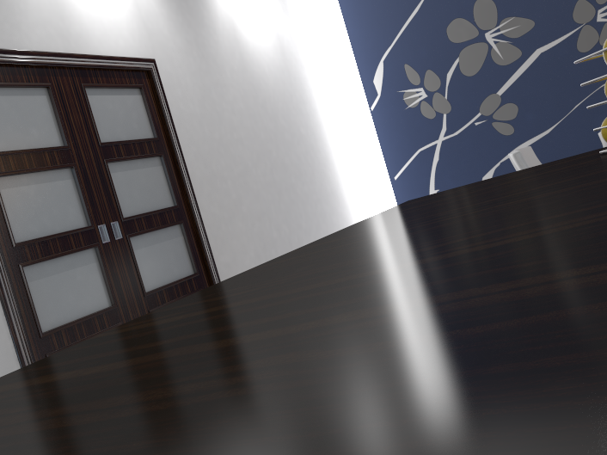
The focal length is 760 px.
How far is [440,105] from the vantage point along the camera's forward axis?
23.7ft

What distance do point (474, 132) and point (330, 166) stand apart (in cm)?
138

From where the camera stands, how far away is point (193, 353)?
0.41 meters

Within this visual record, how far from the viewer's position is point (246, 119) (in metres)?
5.90

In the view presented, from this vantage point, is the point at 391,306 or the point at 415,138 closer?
the point at 391,306

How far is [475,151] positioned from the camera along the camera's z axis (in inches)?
282

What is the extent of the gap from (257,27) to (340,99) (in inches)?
60.4

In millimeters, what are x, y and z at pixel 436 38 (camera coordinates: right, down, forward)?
(1249, -1778, 7142)

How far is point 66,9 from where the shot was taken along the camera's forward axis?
14.2 ft

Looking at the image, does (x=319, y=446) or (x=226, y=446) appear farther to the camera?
(x=226, y=446)

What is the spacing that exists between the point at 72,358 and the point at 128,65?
174 inches

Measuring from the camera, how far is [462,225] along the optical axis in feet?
2.18

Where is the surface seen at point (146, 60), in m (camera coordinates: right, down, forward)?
(-1.01, -1.08, 4.90)

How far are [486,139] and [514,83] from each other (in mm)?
571

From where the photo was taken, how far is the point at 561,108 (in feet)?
22.3

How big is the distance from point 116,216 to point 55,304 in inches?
28.3

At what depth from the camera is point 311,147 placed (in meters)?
6.84

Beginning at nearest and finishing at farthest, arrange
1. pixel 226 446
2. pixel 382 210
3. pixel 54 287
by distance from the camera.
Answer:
pixel 226 446
pixel 54 287
pixel 382 210

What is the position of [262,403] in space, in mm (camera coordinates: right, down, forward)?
(-14, 60, 260)

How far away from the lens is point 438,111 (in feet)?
23.8

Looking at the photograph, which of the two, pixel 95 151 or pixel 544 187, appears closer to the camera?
pixel 544 187

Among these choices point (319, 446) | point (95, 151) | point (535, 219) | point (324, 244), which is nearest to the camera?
point (319, 446)

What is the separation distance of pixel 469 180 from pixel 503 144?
0.46 m
